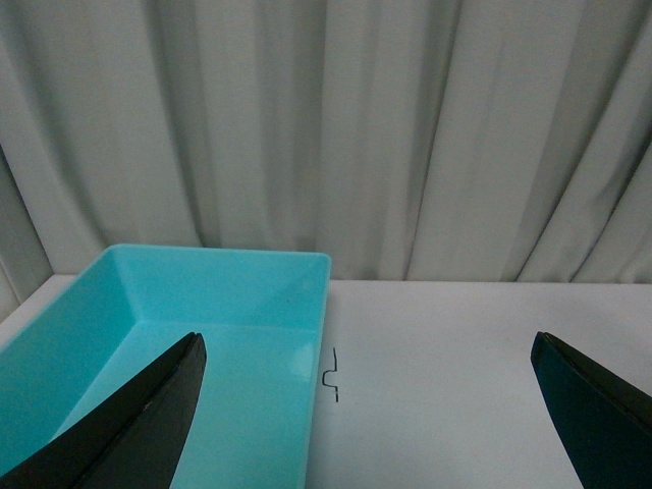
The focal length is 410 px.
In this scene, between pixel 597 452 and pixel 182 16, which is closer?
pixel 597 452

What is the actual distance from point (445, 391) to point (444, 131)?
274mm

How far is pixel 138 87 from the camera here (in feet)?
1.361

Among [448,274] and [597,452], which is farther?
[448,274]

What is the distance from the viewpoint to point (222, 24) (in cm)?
38.8

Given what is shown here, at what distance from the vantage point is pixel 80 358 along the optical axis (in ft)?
1.298

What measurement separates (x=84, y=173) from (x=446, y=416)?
493 millimetres

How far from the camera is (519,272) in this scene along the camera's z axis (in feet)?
1.880

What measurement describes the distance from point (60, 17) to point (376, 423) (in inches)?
19.63

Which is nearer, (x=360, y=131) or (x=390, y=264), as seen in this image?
(x=360, y=131)

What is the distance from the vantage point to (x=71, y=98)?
0.442 m

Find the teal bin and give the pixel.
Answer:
(219,253)

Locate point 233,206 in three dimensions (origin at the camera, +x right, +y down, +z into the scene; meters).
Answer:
(-0.113, -0.054, 0.500)

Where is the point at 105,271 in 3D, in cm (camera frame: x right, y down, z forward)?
(-23.7, 2.3, 43.5)

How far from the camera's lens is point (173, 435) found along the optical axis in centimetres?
8.4

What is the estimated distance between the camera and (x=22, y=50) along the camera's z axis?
0.406 metres

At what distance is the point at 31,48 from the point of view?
0.412 metres

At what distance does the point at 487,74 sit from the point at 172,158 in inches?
13.70
